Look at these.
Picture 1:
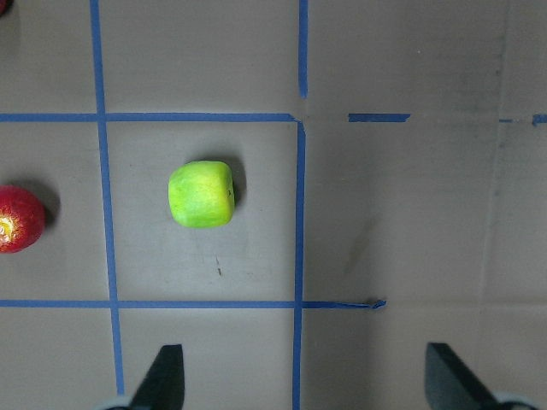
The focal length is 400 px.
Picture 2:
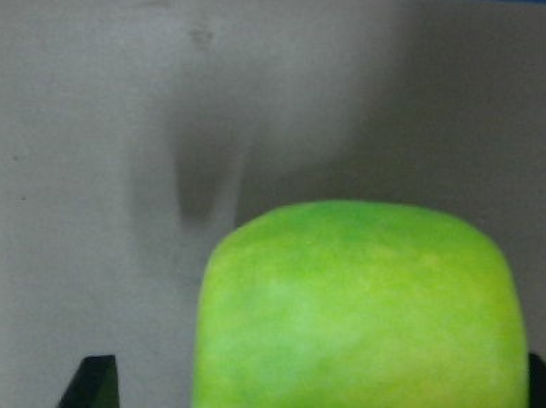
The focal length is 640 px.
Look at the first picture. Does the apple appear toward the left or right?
left

